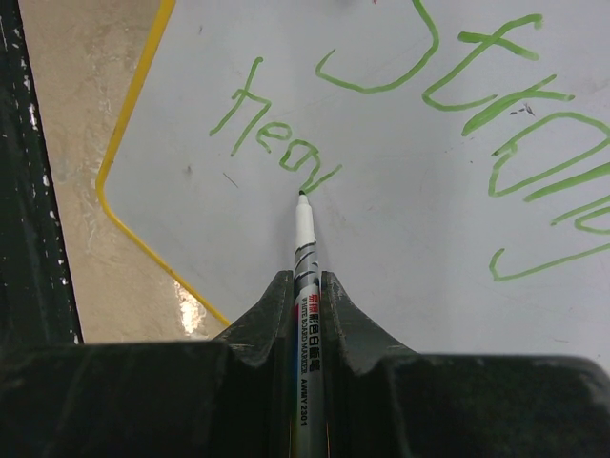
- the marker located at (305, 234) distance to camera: 6.2 inches.
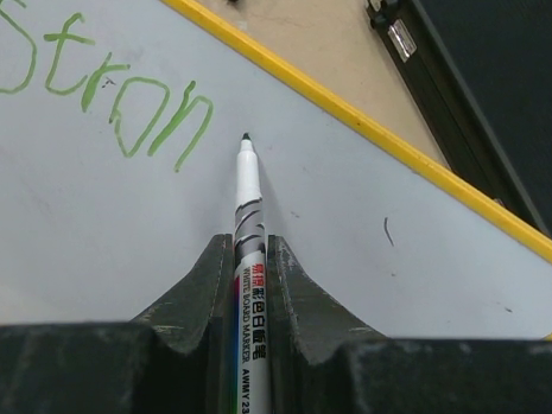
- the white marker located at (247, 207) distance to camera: 6.1 inches.
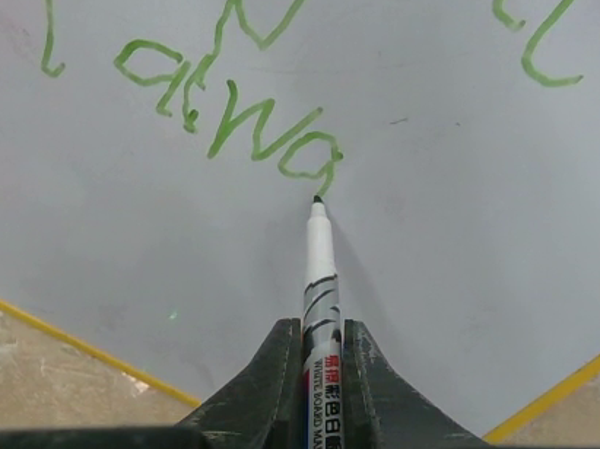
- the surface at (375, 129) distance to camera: 6.2 inches.
